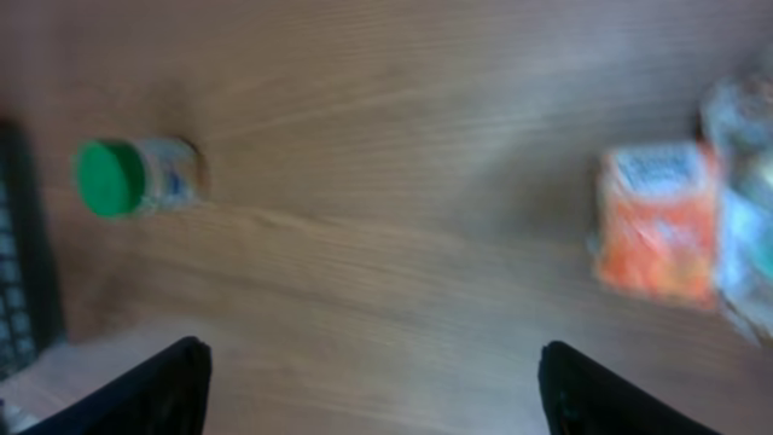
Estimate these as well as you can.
From the orange Kleenex pack, the jaws are off to the left as seen in the photo.
Horizontally, the jar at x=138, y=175 falls on this side of the gripper in the photo: left
In terms of distance from the viewer, the orange Kleenex pack is, compared with the jar, closer.
